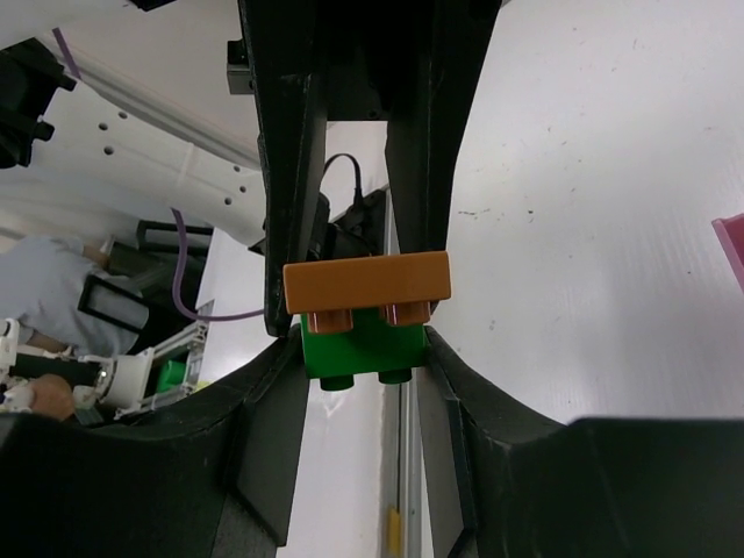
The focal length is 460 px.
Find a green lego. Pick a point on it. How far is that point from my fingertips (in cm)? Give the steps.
Where the fingertips would meet: at (364, 334), depth ≈ 14.9 cm
Green lego: at (386, 349), depth ≈ 12.2 cm
Forward = object depth - fingertip depth = 12.2 - 14.9 = -2.7 cm
Right of the fingertips ≈ 0.7 cm
Down from the fingertips ≈ 0.0 cm
Total distance = √(forward² + right² + down²) = √((-2.7)² + 0.7² + 0.0²) = 2.8 cm
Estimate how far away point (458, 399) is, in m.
0.085
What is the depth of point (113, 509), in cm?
4.4
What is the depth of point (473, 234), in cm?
44.8
